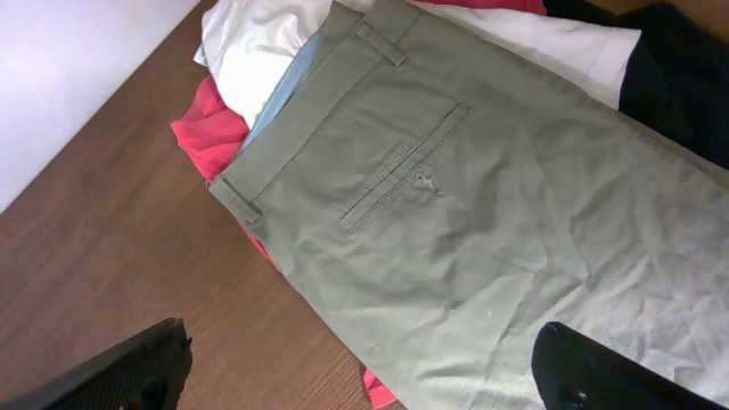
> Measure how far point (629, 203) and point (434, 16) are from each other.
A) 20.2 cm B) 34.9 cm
A
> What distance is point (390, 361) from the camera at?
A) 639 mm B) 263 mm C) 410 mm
B
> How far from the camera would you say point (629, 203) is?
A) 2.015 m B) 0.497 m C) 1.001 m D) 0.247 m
D
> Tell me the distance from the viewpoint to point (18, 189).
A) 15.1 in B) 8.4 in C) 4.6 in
A
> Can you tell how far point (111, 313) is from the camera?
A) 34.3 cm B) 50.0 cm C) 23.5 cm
A
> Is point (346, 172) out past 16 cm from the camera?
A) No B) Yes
B
